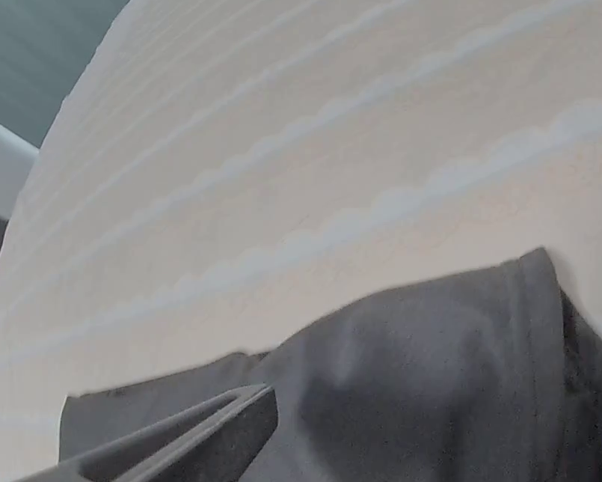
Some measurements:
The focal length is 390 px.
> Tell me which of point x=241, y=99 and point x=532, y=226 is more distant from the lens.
point x=241, y=99
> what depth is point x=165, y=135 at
365 mm
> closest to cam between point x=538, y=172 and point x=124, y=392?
point x=538, y=172
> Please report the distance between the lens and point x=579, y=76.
121 mm
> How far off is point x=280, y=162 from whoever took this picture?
228 mm
